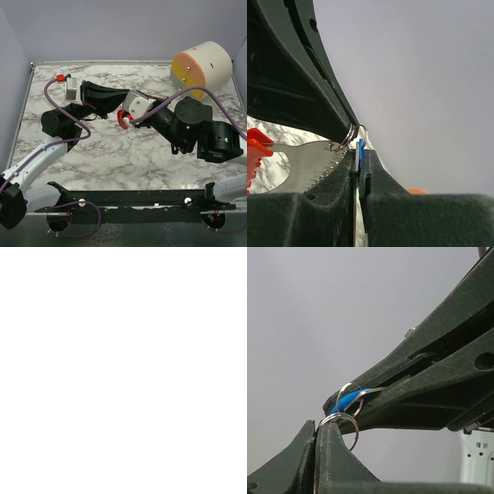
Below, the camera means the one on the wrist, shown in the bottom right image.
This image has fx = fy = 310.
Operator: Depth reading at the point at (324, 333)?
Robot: ~760 mm
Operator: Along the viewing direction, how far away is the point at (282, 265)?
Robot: ~731 mm
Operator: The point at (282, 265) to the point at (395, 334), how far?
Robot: ~316 mm
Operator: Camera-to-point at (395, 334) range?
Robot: ~762 mm
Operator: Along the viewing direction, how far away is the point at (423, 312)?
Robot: ~752 mm
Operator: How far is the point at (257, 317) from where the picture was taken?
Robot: ~751 mm
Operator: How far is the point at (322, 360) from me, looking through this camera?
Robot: ~772 mm
